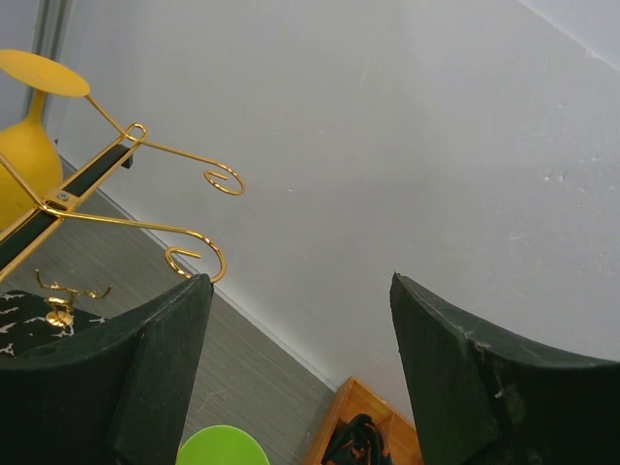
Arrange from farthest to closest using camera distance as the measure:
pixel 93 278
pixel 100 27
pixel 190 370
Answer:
1. pixel 100 27
2. pixel 93 278
3. pixel 190 370

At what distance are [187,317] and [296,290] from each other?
51.9 centimetres

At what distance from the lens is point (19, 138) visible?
378 millimetres

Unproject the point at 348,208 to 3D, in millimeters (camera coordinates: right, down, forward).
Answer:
(63, -41, 557)

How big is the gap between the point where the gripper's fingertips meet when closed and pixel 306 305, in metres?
0.500

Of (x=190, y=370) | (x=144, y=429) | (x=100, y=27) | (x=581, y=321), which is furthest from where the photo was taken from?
(x=100, y=27)

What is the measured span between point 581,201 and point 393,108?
0.251 meters

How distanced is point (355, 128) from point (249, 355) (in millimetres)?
382

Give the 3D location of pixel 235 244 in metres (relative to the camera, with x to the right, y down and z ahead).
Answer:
(-0.118, 0.013, 0.652)

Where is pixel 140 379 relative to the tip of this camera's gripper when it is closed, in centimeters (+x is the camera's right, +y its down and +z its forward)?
(-3.6, 1.5, -6.2)

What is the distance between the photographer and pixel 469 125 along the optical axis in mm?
464

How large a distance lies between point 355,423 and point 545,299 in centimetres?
30.4

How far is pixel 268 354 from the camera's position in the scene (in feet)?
2.068

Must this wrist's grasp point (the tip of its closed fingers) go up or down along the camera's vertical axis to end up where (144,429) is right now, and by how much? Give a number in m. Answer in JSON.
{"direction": "down", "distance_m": 0.028}

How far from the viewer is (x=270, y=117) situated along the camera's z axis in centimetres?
55.5

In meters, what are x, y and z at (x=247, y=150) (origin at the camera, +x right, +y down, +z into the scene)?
(-0.088, -0.133, 0.587)

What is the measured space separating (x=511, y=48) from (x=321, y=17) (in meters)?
0.232

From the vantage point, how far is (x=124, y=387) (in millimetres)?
80

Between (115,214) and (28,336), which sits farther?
(115,214)

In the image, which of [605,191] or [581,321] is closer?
[605,191]

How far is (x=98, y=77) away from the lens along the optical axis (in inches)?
25.36

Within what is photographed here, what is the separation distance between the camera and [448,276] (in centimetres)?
53.4

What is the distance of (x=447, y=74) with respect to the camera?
45.5cm

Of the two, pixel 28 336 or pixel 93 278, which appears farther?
pixel 93 278

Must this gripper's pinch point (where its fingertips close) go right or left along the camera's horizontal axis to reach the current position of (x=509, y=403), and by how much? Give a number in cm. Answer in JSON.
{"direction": "right", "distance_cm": 3.7}

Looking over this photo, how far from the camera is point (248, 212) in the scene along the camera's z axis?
62.2 centimetres

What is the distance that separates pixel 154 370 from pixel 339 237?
0.491 meters
